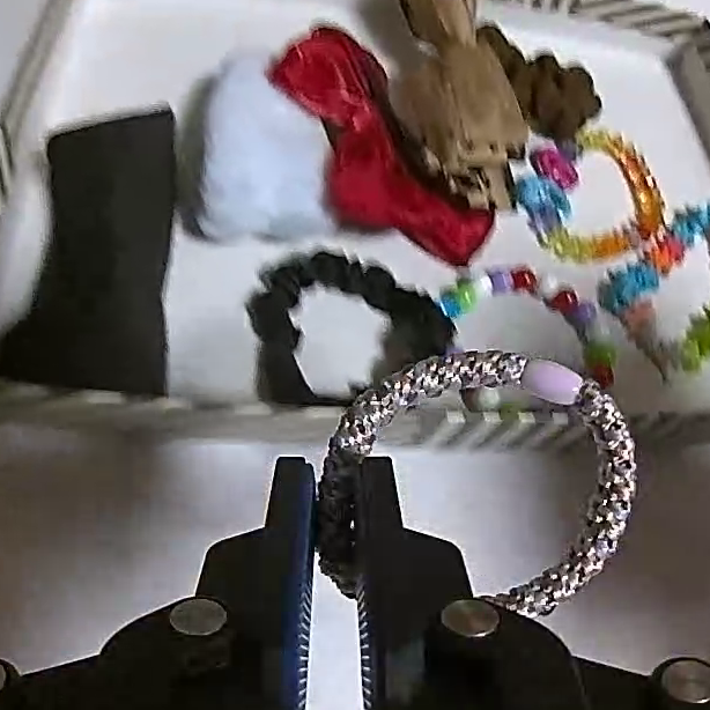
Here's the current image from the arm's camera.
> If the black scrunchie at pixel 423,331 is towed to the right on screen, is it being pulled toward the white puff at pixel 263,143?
No
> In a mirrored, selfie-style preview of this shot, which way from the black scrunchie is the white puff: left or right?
Right
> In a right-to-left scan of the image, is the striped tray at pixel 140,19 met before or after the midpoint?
After
